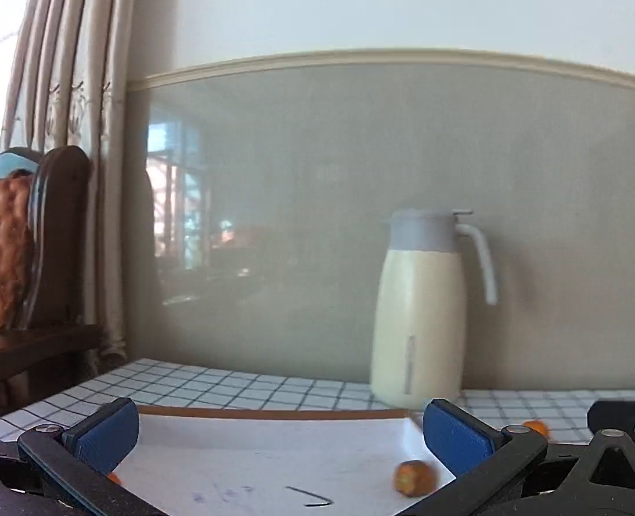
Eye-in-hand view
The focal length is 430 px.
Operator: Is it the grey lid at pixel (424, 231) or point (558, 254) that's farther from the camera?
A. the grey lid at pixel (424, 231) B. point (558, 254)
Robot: B
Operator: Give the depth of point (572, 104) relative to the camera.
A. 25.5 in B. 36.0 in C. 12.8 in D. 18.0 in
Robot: A
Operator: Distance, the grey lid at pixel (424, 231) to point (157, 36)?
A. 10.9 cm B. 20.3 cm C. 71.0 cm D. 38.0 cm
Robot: C
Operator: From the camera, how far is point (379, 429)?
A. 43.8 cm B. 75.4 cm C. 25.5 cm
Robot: A
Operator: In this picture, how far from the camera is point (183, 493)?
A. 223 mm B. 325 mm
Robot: B
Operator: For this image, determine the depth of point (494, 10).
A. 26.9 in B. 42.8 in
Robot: A
